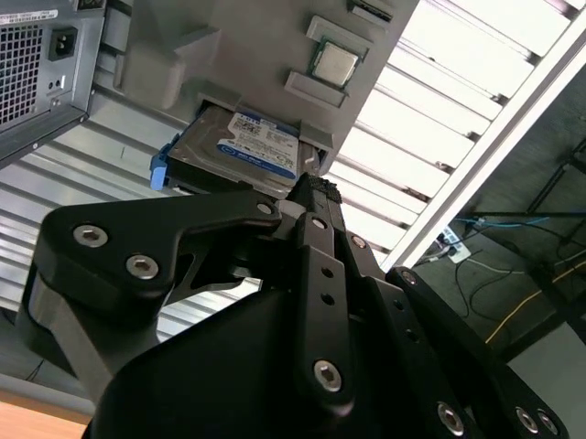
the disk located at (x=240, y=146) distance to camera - 0.262 meters
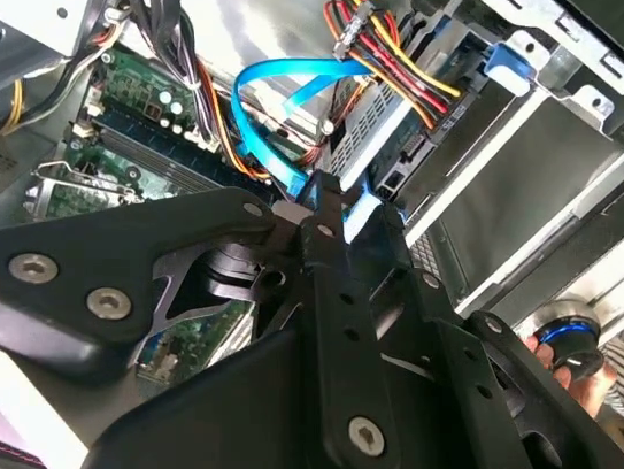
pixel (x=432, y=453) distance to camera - 0.073 meters
